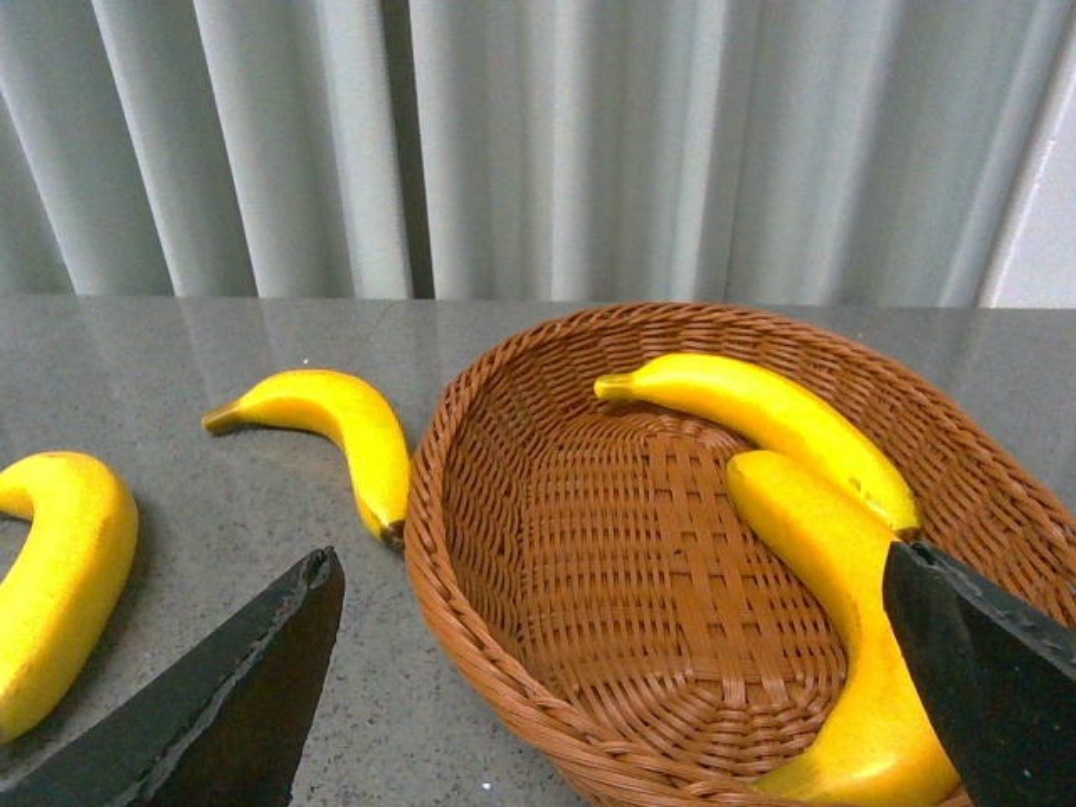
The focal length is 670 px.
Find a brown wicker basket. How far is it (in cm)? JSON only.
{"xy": [592, 580], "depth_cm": 30.3}
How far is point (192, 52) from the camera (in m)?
0.57
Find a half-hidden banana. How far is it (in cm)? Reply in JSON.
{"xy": [876, 755], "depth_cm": 19.2}
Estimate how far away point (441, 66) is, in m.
0.55
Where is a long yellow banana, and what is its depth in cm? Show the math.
Position in the image: (742, 395)
Edge pixels: (643, 365), (905, 482)
Apparent span = √((905 - 643)² + (482 - 365)²) = 287 px
Physical span ≈ 16.1 cm
Distance from the camera = focal length · physical span / apparent span = 670 · 16.1 / 287 = 37.6 cm
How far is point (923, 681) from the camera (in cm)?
9.2
